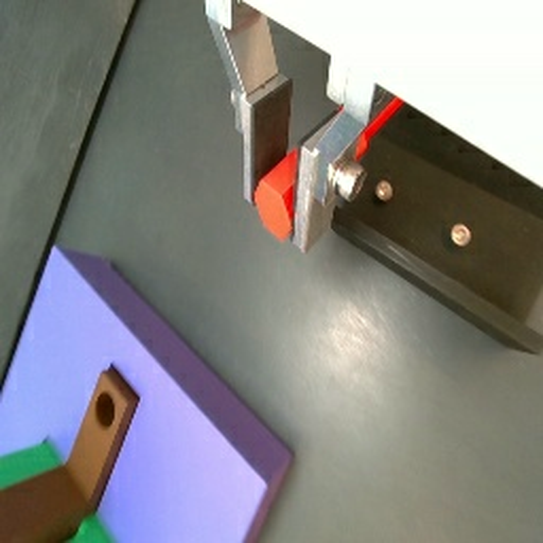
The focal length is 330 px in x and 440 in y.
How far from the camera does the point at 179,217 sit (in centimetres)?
29.7

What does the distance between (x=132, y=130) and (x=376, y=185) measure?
0.787ft

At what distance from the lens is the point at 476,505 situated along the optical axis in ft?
0.64

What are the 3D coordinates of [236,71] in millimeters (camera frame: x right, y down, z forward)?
(-11, -57, 124)

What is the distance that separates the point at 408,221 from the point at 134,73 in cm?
28.5

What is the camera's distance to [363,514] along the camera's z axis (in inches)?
8.57

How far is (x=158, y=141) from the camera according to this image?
1.032 feet

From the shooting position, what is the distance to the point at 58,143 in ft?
1.11

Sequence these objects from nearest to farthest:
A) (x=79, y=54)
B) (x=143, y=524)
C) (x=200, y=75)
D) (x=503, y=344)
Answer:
(x=503, y=344) < (x=143, y=524) < (x=200, y=75) < (x=79, y=54)

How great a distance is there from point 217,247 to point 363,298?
0.12m

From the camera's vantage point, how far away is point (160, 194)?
308 mm

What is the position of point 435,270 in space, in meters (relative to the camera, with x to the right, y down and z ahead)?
(0.088, -0.001, 0.171)

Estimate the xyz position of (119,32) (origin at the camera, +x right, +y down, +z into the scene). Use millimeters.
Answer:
(-148, -184, 335)

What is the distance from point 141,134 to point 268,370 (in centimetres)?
21.2

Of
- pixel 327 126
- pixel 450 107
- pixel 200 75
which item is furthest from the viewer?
pixel 200 75

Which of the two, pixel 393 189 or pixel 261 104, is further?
pixel 393 189

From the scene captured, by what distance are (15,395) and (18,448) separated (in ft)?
0.11

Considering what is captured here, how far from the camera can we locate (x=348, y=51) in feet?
0.25

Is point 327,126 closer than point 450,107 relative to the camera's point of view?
No

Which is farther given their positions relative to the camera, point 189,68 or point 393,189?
point 189,68

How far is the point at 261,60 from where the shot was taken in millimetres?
130

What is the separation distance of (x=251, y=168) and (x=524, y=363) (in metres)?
0.18

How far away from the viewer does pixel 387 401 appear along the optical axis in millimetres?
218
